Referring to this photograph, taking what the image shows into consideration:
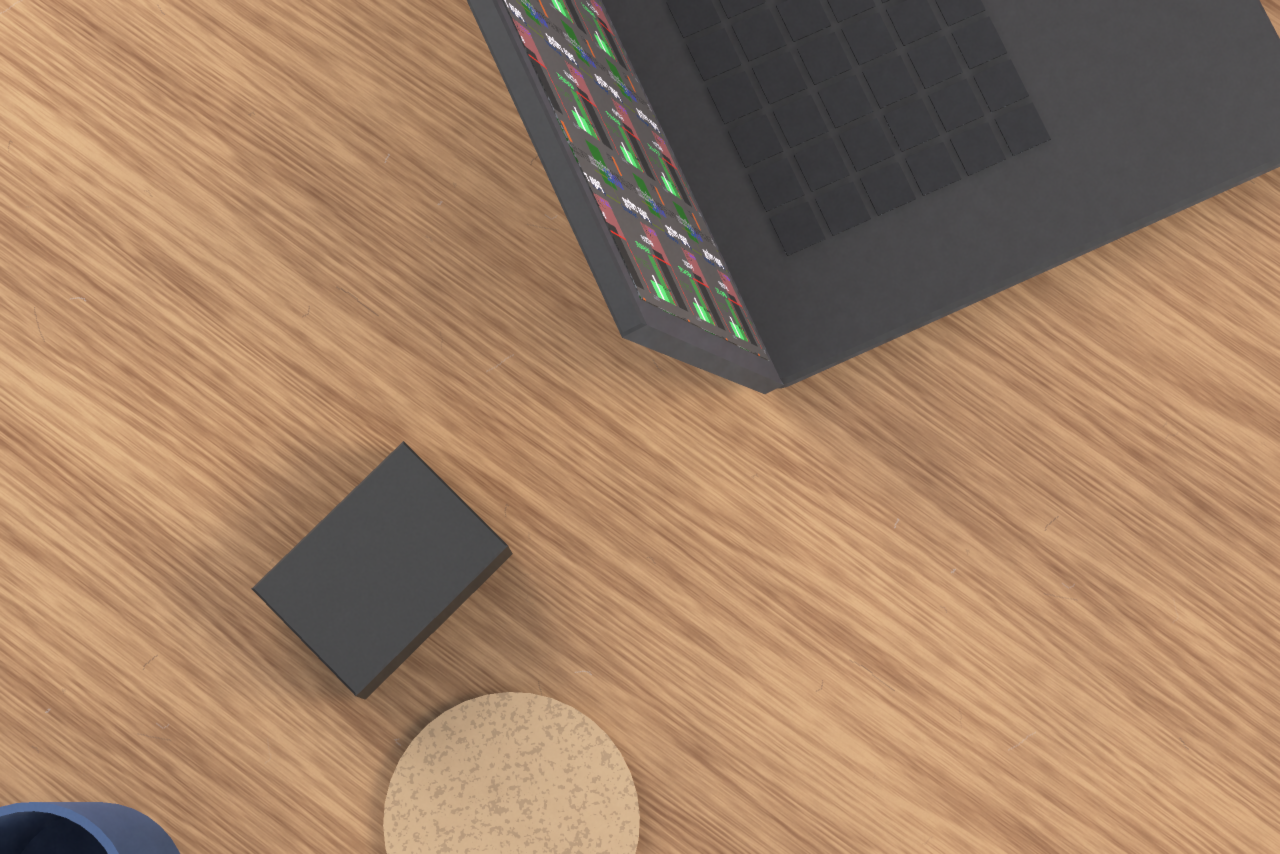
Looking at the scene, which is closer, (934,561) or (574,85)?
(574,85)

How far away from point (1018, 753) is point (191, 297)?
0.357 meters

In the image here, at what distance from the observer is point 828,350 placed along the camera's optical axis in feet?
2.692

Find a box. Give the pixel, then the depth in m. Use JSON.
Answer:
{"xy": [382, 571], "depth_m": 0.791}

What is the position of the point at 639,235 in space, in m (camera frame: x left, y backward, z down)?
(0.000, -0.667, -0.059)

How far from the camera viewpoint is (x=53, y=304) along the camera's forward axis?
2.749 ft

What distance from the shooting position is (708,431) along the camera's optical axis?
0.828 metres

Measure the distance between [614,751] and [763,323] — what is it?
169 millimetres

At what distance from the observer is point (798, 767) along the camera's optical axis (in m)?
0.806

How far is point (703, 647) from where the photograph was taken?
0.814 m

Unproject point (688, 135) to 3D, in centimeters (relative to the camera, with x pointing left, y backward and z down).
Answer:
(-1.9, -83.5, -11.2)

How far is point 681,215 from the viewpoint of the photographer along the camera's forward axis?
772 millimetres

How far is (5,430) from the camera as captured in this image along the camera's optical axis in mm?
830

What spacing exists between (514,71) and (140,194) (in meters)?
0.272

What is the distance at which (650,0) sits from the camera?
845mm

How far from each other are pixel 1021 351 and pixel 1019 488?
0.053 m

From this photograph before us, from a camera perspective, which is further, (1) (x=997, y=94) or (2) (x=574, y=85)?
(1) (x=997, y=94)
